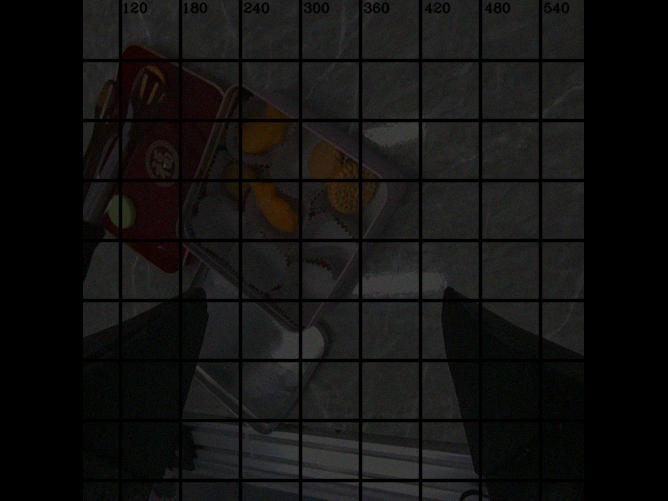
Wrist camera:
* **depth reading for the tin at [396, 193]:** 35.3 cm.
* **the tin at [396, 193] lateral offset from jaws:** Right by 5.6 cm.
